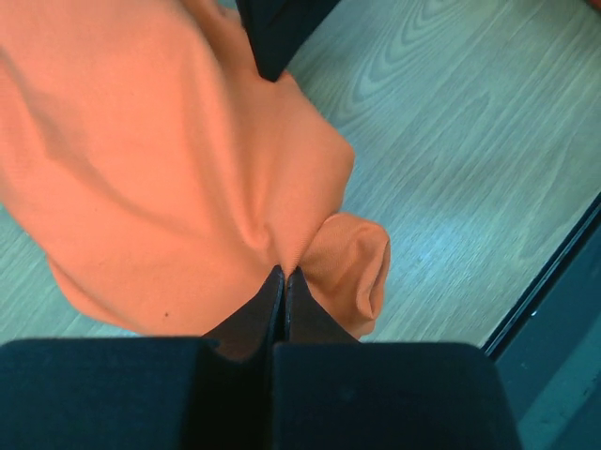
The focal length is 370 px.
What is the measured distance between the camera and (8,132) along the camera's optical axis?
8.71 inches

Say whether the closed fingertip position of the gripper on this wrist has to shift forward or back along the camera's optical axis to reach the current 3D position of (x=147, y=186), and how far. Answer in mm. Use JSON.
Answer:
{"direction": "forward", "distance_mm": 57}

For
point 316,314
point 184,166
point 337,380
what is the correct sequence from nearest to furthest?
point 337,380, point 316,314, point 184,166

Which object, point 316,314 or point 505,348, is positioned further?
point 505,348

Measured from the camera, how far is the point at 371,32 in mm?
282

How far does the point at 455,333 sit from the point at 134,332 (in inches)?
8.55

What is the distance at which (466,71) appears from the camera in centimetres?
28.1

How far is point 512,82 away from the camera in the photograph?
28.2 cm

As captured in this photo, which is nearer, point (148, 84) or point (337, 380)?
point (337, 380)

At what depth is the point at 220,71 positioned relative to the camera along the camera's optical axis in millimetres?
195

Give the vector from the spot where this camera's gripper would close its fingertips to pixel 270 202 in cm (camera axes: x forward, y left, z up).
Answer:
(0.8, 0.7, 3.0)

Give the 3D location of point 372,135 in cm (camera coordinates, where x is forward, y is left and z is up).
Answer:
(27.4, -5.2, 7.0)

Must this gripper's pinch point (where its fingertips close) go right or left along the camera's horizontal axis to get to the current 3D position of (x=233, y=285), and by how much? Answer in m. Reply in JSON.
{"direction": "left", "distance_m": 0.030}

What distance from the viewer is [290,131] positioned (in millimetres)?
178

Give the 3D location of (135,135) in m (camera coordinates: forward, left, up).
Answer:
(0.207, 0.095, 0.053)

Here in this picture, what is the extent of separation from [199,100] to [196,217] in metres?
0.06

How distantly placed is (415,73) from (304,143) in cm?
16.2

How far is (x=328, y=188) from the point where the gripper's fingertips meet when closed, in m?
0.04

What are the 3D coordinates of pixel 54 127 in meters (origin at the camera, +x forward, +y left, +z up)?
(0.220, 0.150, 0.062)

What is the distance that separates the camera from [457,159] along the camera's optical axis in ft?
0.90

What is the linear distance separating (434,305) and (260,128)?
0.17m

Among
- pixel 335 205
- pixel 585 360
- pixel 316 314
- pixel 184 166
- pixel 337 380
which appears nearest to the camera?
pixel 337 380

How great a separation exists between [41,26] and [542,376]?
403 mm

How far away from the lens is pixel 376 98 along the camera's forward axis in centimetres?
27.7

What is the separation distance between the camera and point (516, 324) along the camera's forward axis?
265mm

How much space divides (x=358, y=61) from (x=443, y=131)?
0.08 m

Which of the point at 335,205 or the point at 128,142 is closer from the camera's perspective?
the point at 335,205
